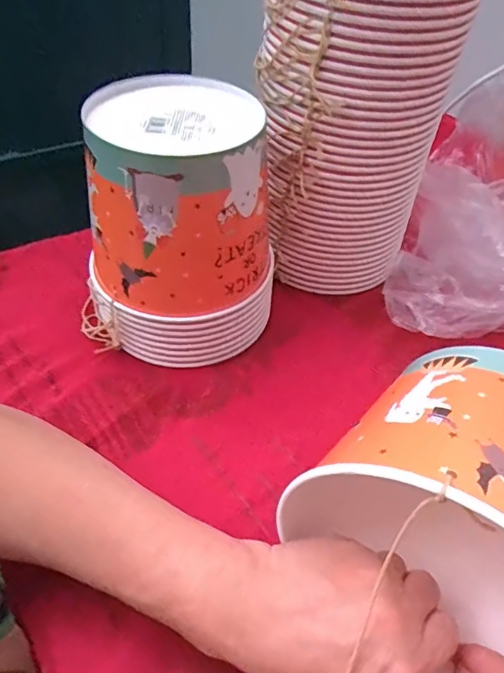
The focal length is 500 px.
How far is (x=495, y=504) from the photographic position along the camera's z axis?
7.95 inches

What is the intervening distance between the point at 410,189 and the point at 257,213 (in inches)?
7.35

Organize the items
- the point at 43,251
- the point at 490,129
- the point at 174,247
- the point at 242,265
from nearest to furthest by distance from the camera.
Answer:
the point at 174,247, the point at 242,265, the point at 43,251, the point at 490,129

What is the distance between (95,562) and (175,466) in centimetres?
11.7

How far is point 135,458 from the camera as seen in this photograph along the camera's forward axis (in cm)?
37.6

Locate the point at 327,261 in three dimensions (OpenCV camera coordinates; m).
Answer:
(0.076, -0.076, 0.501)

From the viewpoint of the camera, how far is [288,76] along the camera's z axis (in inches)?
15.57

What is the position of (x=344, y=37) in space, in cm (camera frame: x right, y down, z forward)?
(6.7, -21.7, 36.1)

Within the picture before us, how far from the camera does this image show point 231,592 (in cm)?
25.0

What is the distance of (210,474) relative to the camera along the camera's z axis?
36.8cm

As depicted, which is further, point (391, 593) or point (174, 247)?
point (174, 247)

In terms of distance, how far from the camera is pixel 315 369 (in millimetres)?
441

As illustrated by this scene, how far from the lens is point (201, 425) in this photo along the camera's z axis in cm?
39.6

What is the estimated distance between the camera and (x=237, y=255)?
387 mm

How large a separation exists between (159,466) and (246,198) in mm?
209

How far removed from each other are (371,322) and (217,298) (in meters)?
0.169

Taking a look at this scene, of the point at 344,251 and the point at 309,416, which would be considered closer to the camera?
the point at 309,416

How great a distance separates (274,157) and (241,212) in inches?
4.40

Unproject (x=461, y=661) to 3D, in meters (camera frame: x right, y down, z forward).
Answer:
(0.115, 0.179, 0.273)

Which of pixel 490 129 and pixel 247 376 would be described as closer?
pixel 247 376

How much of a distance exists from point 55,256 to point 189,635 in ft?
1.378

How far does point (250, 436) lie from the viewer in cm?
39.4

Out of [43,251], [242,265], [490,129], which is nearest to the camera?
[242,265]
